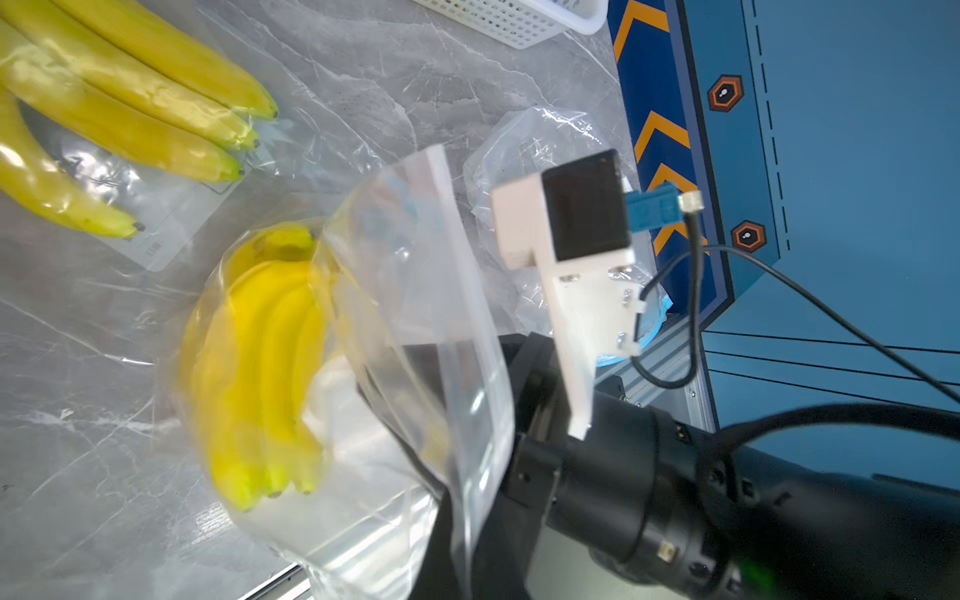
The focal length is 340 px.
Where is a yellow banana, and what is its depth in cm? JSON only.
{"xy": [125, 136], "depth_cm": 24.4}
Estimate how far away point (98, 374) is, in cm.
25.6
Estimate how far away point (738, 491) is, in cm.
11.8
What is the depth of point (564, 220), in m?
0.117
